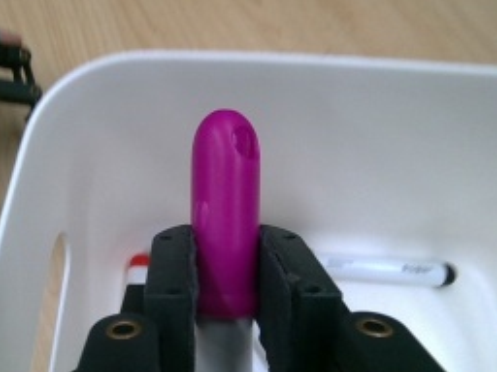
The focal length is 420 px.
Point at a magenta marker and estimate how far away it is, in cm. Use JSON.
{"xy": [226, 142], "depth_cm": 9.7}
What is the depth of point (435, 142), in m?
0.175
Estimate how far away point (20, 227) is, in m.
0.124
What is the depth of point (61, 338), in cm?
16.7
